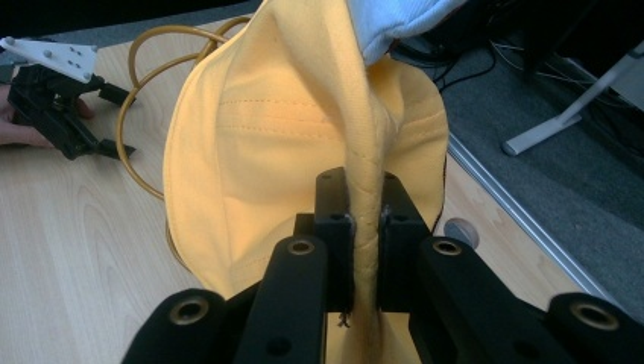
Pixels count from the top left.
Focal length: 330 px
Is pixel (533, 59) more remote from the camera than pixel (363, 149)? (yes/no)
Yes.
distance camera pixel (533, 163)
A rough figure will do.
4 ft.
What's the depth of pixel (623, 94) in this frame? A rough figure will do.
4 ft.
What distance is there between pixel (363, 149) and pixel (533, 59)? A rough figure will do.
6 ft.
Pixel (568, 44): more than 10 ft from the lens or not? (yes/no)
No.
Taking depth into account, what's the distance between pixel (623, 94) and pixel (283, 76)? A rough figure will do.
5 ft.
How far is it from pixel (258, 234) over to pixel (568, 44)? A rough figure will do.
7 ft.
